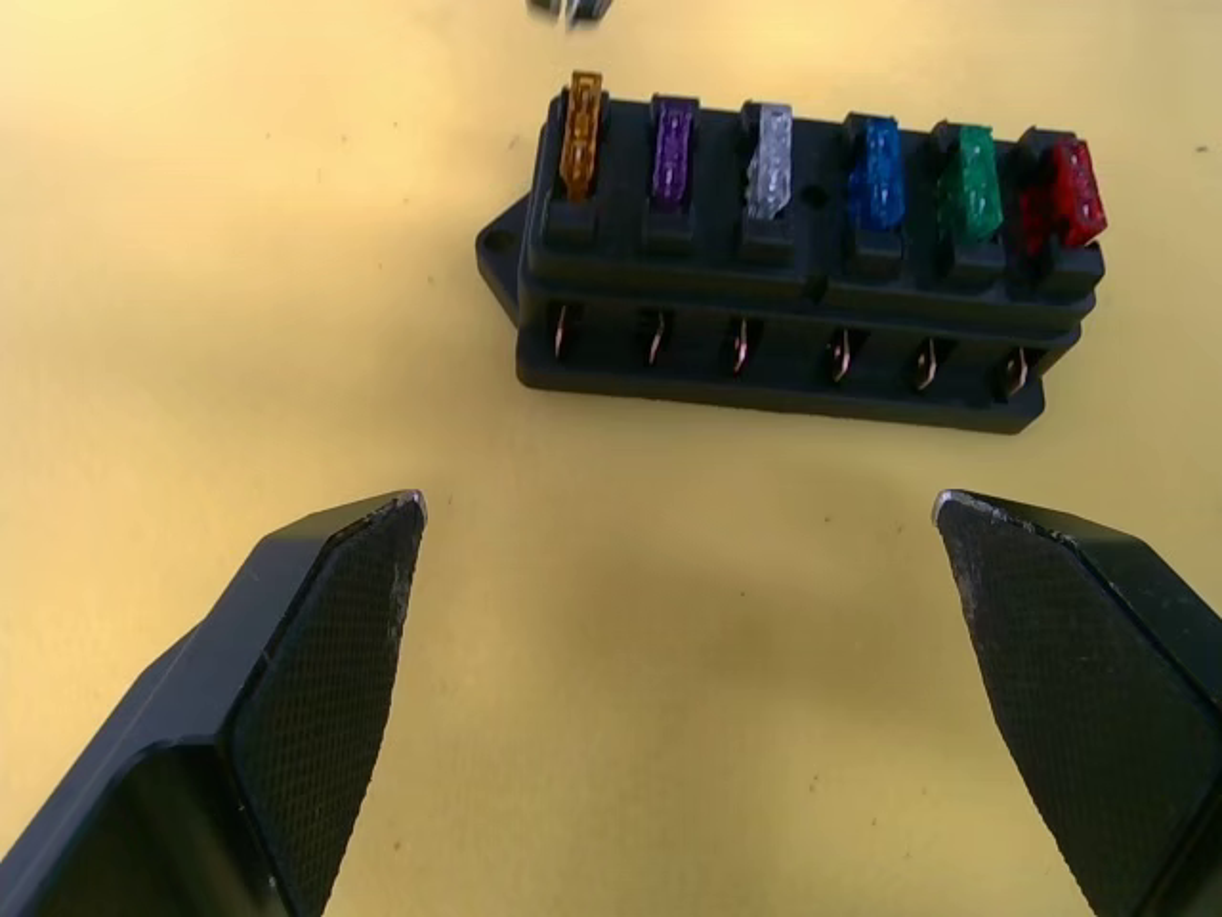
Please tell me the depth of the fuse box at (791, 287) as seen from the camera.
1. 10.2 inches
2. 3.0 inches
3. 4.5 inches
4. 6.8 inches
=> 3
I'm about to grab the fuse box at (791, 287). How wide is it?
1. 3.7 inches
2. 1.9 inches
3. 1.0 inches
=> 2
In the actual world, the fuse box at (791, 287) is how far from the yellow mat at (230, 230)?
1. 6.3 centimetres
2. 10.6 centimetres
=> 2
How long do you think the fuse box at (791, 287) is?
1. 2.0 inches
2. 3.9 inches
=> 2
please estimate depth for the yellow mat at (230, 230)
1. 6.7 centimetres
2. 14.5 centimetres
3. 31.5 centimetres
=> 2
